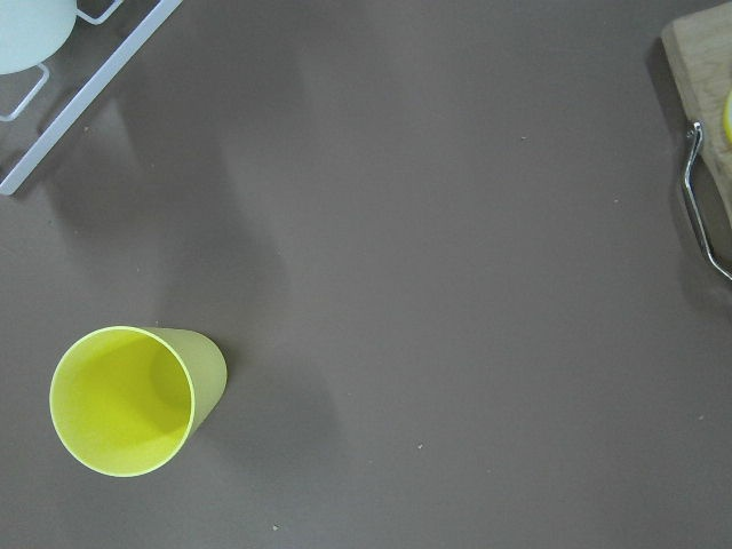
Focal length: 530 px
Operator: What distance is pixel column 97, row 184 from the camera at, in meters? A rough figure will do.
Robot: 0.36 m
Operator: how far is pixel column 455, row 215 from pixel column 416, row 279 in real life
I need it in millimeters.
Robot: 48 mm
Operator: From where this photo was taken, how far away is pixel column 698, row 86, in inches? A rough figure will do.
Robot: 12 in
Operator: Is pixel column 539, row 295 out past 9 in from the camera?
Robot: Yep
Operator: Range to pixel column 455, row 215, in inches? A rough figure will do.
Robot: 13 in
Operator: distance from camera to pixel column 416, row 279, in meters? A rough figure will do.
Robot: 0.34 m
